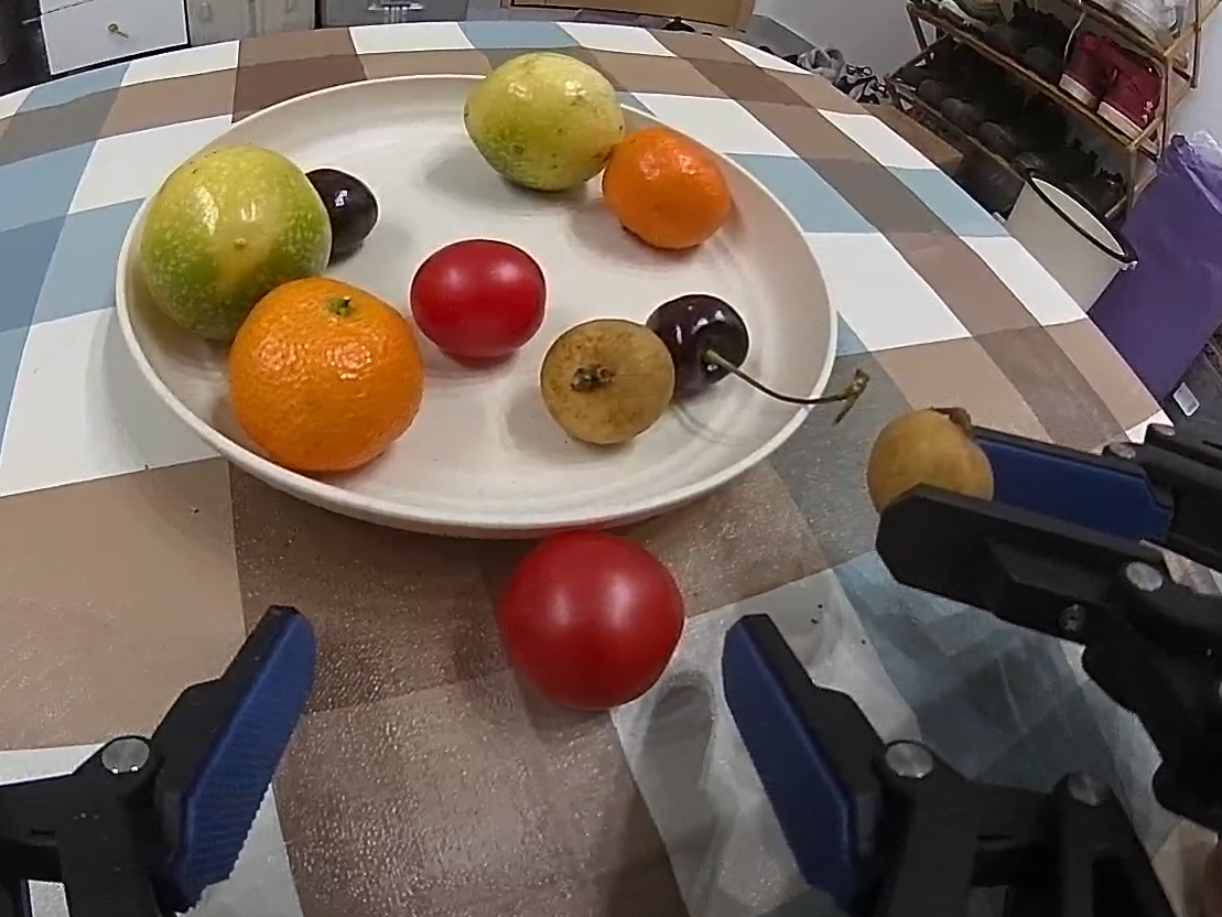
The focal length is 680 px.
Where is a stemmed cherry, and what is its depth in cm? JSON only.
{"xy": [698, 341], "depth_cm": 19.1}
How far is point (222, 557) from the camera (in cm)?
15.7
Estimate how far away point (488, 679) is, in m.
0.147
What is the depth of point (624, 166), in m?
0.238
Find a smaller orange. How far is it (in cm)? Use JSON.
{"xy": [666, 187], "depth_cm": 23.0}
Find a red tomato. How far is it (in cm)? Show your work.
Position in the image: (590, 615)
Opposite edges: (515, 570), (664, 669)
Apparent size = √((664 − 515)² + (669 − 570)²) = 179 px
Physical size ≈ 3.6 cm
Distance = focal length × physical size ÷ apparent size = 680 × 3.6 ÷ 179 = 13.7 cm
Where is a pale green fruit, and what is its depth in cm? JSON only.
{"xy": [544, 120], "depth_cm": 23.6}
